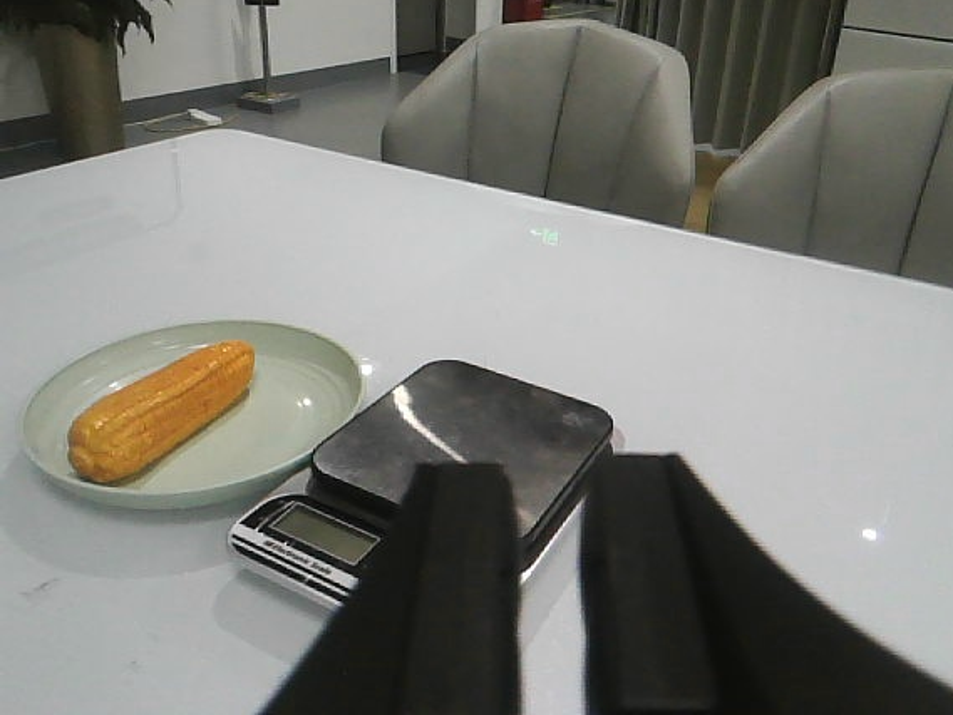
Can you estimate how wide the corn actually is, in inches?
Answer:
1.7 inches
What's the camera's distance to the corn, in inches?
Answer:
18.4 inches
What's the overall length of the corn, in inches?
Answer:
4.7 inches
